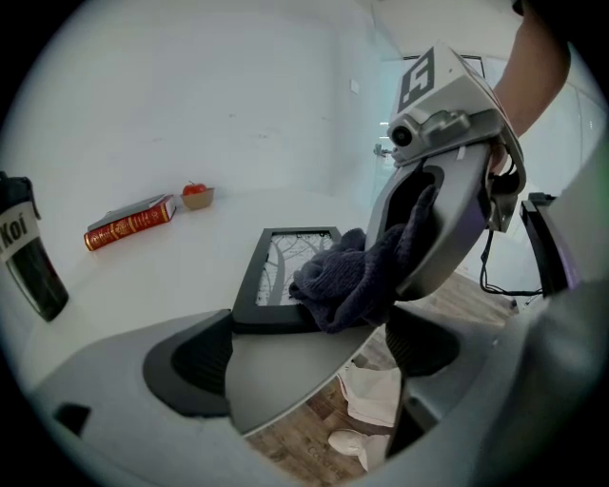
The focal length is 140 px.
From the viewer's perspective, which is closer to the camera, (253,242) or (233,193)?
(253,242)

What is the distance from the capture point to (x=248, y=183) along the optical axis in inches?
22.02

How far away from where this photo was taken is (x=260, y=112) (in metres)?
0.45

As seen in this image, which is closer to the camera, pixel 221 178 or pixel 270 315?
pixel 270 315

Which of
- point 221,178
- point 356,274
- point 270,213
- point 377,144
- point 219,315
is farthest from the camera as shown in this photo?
point 377,144

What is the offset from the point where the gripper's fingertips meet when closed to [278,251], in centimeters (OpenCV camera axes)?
(-4.3, -4.2, 6.4)

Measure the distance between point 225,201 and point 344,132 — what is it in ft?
2.56

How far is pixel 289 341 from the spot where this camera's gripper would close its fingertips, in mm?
33

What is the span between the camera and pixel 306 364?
7.7 centimetres

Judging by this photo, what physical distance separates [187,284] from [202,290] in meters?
0.02

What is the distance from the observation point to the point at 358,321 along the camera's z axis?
0.10 m

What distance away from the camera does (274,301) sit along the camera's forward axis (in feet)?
0.36

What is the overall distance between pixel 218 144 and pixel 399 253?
0.64m

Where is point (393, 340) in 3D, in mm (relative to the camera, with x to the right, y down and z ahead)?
(53, 60, 70)

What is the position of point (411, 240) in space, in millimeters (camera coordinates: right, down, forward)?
(59, -1, 71)

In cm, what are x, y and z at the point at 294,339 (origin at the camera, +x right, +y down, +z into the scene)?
(-0.9, 7.1, 9.4)

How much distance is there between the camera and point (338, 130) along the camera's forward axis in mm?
696

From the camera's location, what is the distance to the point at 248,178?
1.804ft

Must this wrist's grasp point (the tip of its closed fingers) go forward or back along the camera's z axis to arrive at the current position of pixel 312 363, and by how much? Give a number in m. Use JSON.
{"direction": "back", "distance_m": 0.032}

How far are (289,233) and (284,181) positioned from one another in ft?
1.72

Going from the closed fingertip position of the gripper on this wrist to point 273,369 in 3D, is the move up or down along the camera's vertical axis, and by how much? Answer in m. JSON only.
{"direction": "down", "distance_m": 0.028}

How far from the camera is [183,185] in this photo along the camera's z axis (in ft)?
1.34

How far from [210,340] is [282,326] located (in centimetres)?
5.2

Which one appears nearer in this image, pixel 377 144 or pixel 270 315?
pixel 270 315

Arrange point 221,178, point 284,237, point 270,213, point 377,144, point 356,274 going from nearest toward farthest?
point 356,274 → point 284,237 → point 270,213 → point 221,178 → point 377,144

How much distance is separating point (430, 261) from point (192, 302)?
192mm

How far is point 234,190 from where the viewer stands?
1.761 ft
